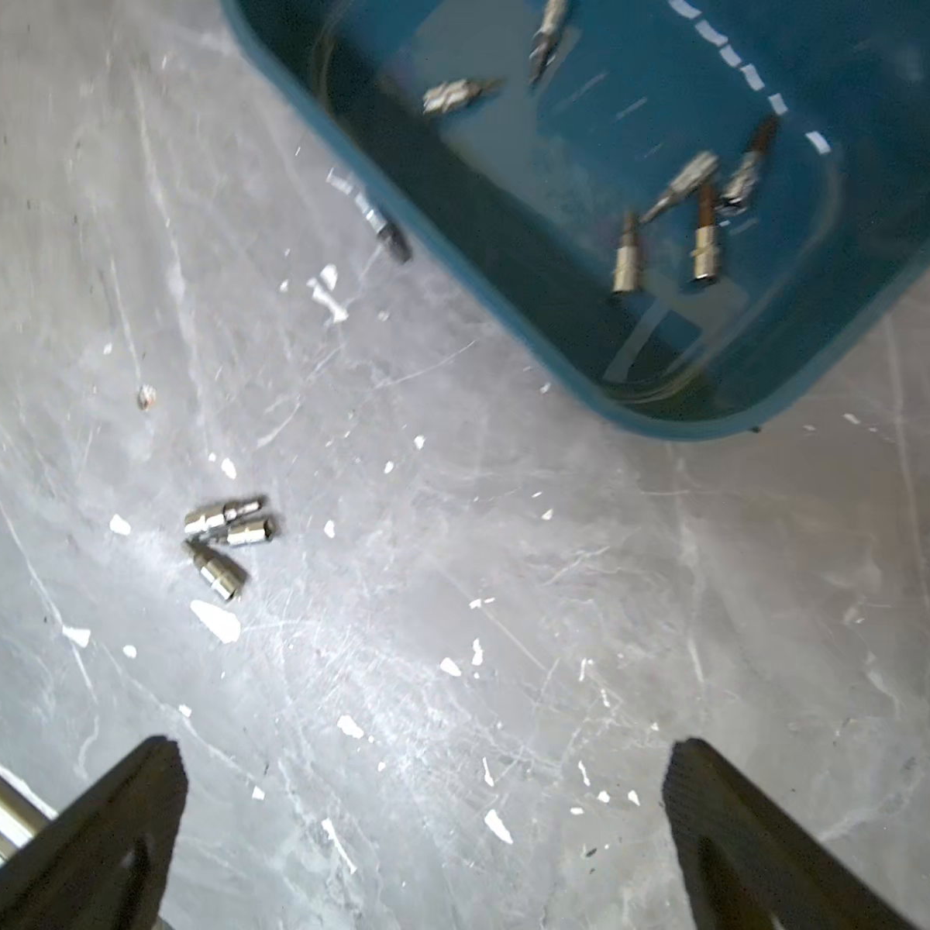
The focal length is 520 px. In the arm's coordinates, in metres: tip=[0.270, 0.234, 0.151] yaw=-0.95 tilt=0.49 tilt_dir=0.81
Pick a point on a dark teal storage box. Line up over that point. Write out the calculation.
Dark teal storage box: pixel (510, 182)
Where the gripper would land: (450, 592)
Offset right in the picture ≈ 0.025 m
Offset up in the picture ≈ 0.171 m
Picture right, in the arm's axes = (cos(yaw), sin(yaw)) = (cos(-0.95), sin(-0.95)) = (0.582, -0.813)
Picture up, in the arm's axes = (-sin(yaw), cos(yaw)) = (0.813, 0.582)
Move = offset right * picture right + offset up * picture up = 0.025 * (0.582, -0.813) + 0.171 * (0.813, 0.582) = (0.154, 0.079) m
Goal = tip + move = (0.270, 0.234) + (0.154, 0.079) = (0.424, 0.313) m
Distance to move = sqrt(0.154^2 + 0.079^2) = 0.173 m
Lined up before the move (within 0.02 m)? 0.173 >= 0.02, so no
